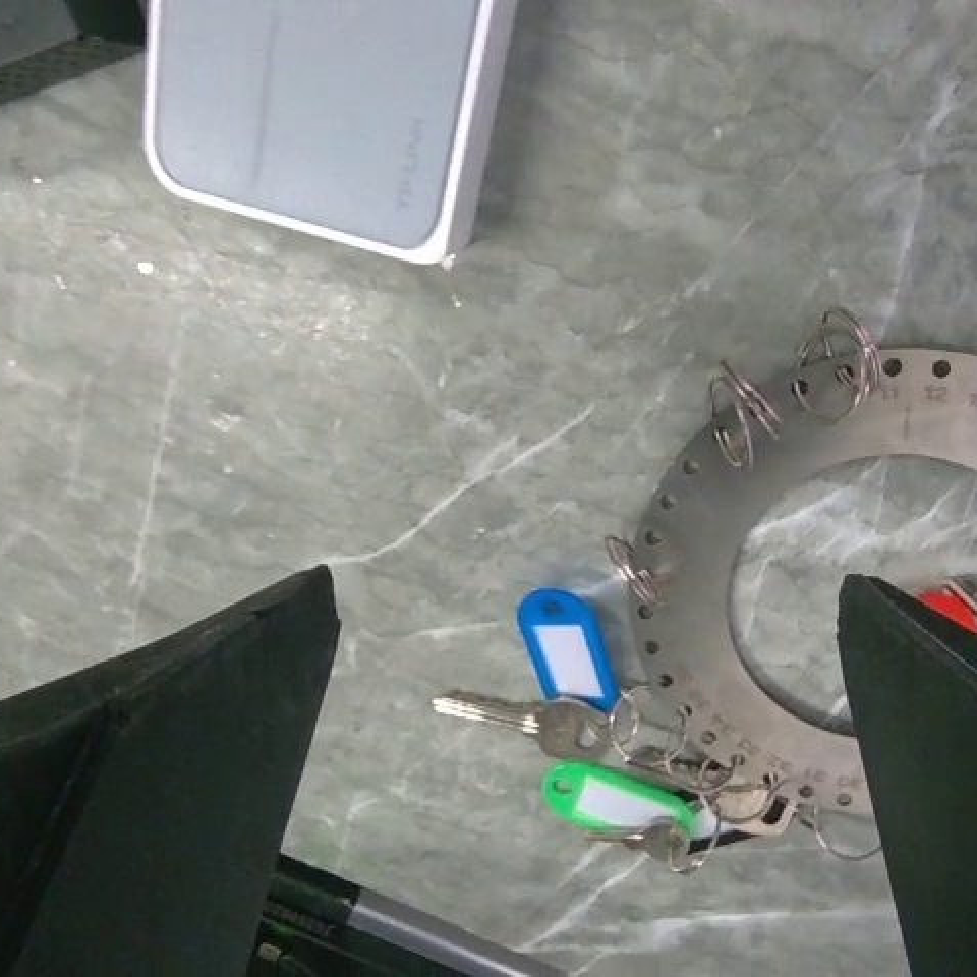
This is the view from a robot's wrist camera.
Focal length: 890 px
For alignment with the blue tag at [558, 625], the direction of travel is left.
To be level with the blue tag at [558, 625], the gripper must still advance 0.046 m.
